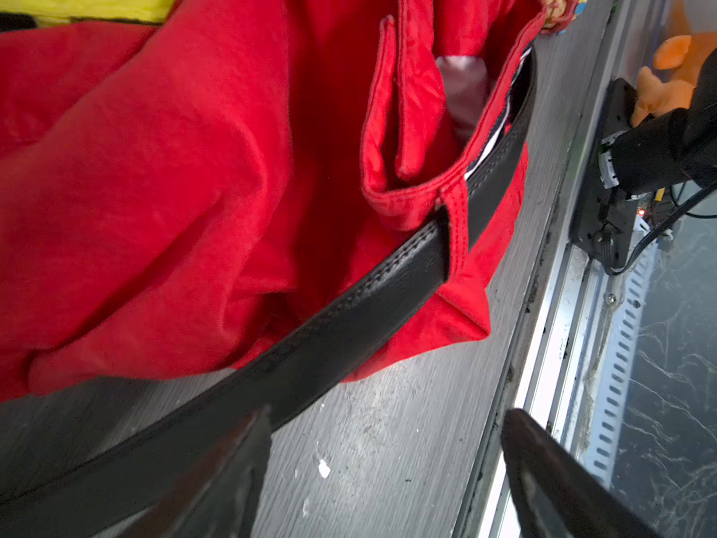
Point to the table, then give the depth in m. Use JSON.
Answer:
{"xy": [408, 465], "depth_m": 0.228}

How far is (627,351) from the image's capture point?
0.966ft

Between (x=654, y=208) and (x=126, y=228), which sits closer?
(x=126, y=228)

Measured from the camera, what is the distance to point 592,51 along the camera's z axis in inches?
12.78

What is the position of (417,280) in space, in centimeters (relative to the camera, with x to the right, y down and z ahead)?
(2.3, 0.4, 11.5)

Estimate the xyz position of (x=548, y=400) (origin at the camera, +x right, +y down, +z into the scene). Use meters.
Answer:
(0.176, 0.113, 0.268)

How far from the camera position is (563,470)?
0.060m

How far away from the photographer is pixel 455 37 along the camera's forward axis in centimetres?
13.9

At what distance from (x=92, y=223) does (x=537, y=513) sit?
0.519ft

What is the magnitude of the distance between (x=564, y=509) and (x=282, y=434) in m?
0.184

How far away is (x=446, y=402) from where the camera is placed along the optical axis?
0.792 feet

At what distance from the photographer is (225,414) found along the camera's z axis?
105 millimetres

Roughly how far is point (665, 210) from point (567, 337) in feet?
0.646

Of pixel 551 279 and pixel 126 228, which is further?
pixel 551 279

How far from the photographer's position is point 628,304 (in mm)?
301

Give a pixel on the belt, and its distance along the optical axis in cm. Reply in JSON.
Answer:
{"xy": [315, 335], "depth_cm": 10.5}

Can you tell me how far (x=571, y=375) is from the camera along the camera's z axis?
0.276 meters

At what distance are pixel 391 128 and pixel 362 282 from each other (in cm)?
5.6

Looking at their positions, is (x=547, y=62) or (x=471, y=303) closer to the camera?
(x=471, y=303)
